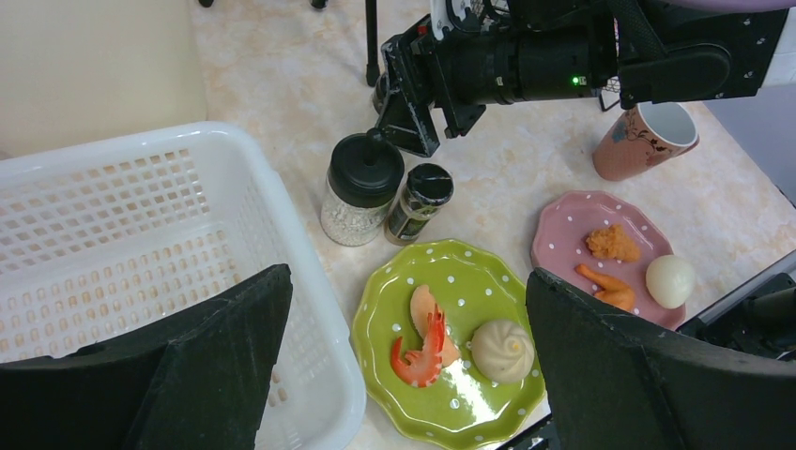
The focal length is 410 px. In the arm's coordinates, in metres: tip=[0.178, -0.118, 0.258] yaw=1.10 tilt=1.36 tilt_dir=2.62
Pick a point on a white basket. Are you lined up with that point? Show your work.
White basket: at (147, 216)
Where the gripper would land, going straight down: (355, 350)
Offset right in the image ≈ -0.178 m
Offset up in the image ≈ 0.115 m
Image right, in the arm's axes = (cos(yaw), sin(yaw)) = (cos(1.10), sin(1.10)) = (0.454, 0.891)
Image up, in the arm's axes = (-sin(yaw), cos(yaw)) = (-0.891, 0.454)
Move = offset right × image right + offset up × image up = -0.178 × (0.454, 0.891) + 0.115 × (-0.891, 0.454) = (-0.183, -0.106) m
Goal = tip + move = (0.178, -0.118) + (-0.183, -0.106) = (-0.005, -0.224) m
Length of the move = √((-0.183)² + (-0.106)²) = 0.211 m
Lined up (within 0.02 m)? 0.211 ≥ 0.02, so no
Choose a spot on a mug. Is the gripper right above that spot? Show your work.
Mug: at (653, 135)
Where the gripper would land, going straight down: (355, 350)
Offset right in the image ≈ 0.323 m
Offset up in the image ≈ 0.251 m
Image right, in the arm's axes = (cos(yaw), sin(yaw)) = (cos(1.10), sin(1.10)) = (0.454, 0.891)
Image up, in the arm's axes = (-sin(yaw), cos(yaw)) = (-0.891, 0.454)
Move = offset right × image right + offset up × image up = 0.323 × (0.454, 0.891) + 0.251 × (-0.891, 0.454) = (-0.077, 0.402) m
Goal = tip + move = (0.178, -0.118) + (-0.077, 0.402) = (0.101, 0.284) m
Length of the move = √((-0.077)² + 0.402²) = 0.409 m
Lined up (within 0.02 m)? 0.409 ≥ 0.02, so no
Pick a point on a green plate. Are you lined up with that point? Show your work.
Green plate: at (463, 414)
Where the gripper would land, going straight down: (355, 350)
Offset right in the image ≈ 0.110 m
Offset up in the image ≈ -0.034 m
Image right, in the arm's axes = (cos(yaw), sin(yaw)) = (cos(1.10), sin(1.10)) = (0.454, 0.891)
Image up, in the arm's axes = (-sin(yaw), cos(yaw)) = (-0.891, 0.454)
Move = offset right × image right + offset up × image up = 0.110 × (0.454, 0.891) + (-0.034) × (-0.891, 0.454) = (0.080, 0.083) m
Goal = tip + move = (0.178, -0.118) + (0.080, 0.083) = (0.258, -0.035) m
Length of the move = √(0.080² + 0.083²) = 0.115 m
Lined up (within 0.02 m)? 0.115 ≥ 0.02, so no
